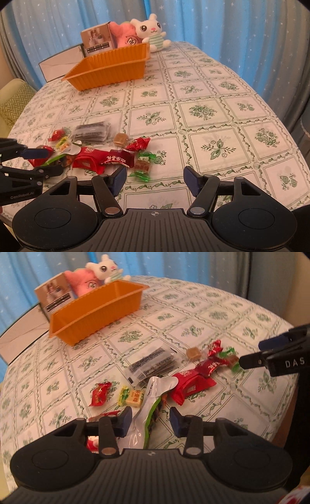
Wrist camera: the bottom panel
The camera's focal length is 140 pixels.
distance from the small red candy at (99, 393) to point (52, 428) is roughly 12cm
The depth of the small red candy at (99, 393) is 20cm.
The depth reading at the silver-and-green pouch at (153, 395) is 18cm.
